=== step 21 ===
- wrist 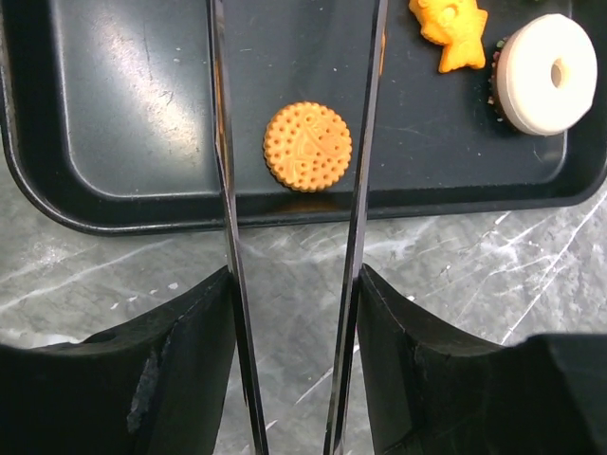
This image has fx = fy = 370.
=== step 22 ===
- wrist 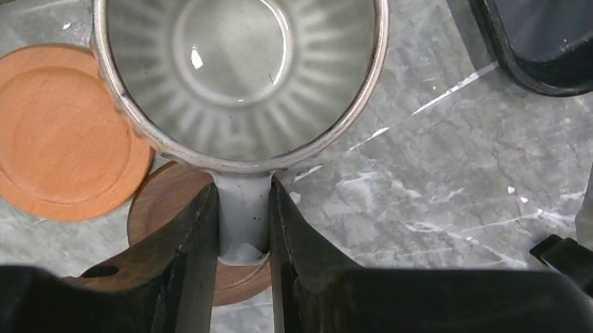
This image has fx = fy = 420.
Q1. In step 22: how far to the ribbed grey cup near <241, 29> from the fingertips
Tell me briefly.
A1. I estimate 6.0 centimetres.

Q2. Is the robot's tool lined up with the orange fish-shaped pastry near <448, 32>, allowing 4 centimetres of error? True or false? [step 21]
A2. False

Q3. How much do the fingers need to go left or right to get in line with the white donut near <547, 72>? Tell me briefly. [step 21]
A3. That's 14.4 centimetres right.

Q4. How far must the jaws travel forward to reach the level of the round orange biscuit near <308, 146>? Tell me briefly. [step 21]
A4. Roughly 7.6 centimetres.

